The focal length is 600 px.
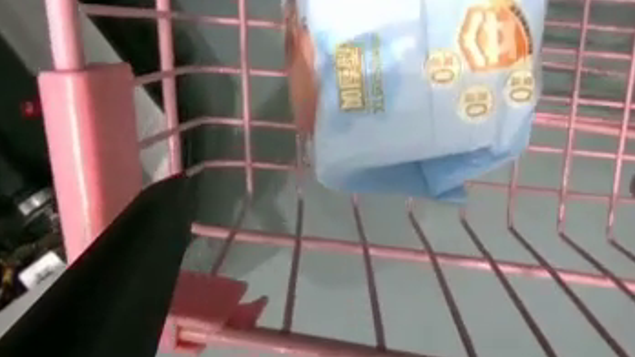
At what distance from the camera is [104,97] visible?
0.604ft

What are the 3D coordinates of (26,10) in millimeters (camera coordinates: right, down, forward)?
(-317, -184, 697)

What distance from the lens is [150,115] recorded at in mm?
722

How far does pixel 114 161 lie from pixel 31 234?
77.4cm

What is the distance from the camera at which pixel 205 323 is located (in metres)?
0.19

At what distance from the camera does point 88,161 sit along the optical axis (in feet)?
0.60

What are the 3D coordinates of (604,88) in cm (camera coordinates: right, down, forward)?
(38.5, -12.1, 77.4)

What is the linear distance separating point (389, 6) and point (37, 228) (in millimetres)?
821

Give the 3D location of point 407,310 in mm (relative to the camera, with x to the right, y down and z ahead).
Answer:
(141, 208, 911)

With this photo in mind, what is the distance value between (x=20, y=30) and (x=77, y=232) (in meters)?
0.60

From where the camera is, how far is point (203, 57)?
0.88 meters

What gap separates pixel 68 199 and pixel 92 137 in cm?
2.2

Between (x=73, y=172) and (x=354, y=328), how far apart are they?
31.29 inches

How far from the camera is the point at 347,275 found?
2.983 ft

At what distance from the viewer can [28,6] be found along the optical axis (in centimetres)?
69.5

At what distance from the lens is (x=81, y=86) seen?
0.576 feet

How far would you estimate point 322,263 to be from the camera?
0.91m
